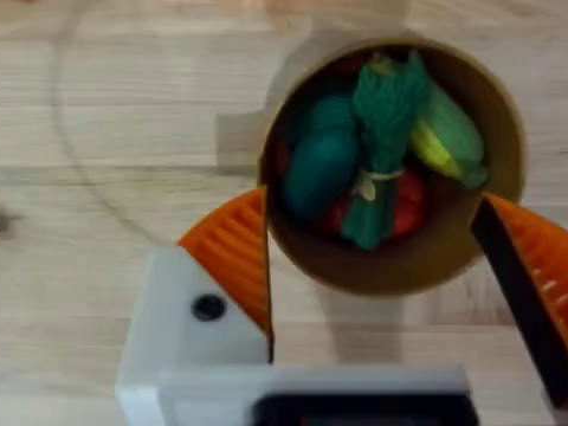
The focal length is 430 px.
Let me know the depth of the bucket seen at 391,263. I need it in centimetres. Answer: 25.8 cm
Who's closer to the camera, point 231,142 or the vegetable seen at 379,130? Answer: the vegetable seen at 379,130
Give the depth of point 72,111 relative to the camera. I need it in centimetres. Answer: 32.3 cm
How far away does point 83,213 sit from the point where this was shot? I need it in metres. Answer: 0.338 m
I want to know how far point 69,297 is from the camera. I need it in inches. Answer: 13.8 in
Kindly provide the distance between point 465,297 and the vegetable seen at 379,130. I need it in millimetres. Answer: 189 mm
